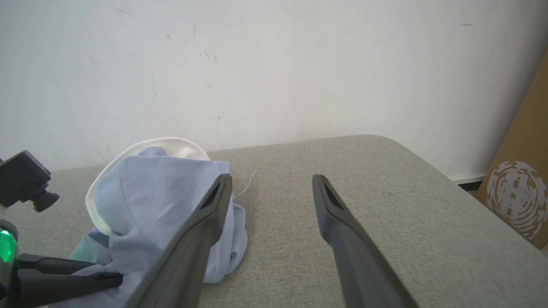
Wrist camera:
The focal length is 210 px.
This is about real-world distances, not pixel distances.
The estimated distance from the spot at pixel [210, 95] to the spot at pixel [351, 186] is 16.5 inches.
From where the picture was taken, the spot at pixel [108, 63] is about 19.8 inches away.
The z-distance from the camera to the spot at pixel [78, 164] is 25.1 inches.
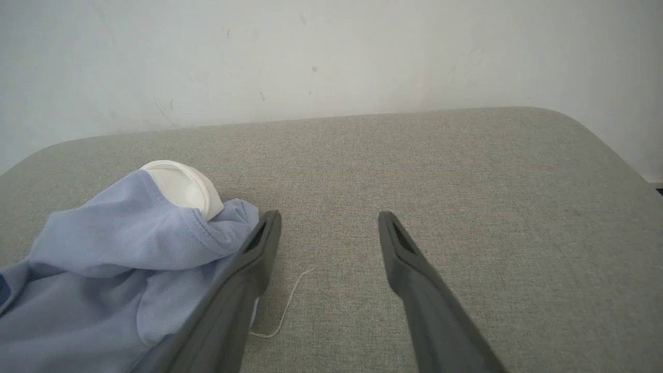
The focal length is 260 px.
The estimated distance from the spot at pixel [366, 335] to the spot at pixel [296, 310] is 2.3 inches.
From where the picture was taken, the spot at pixel [125, 34] is about 19.0 inches away.
The z-distance from the camera to the spot at pixel [366, 335] is 7.5 inches.
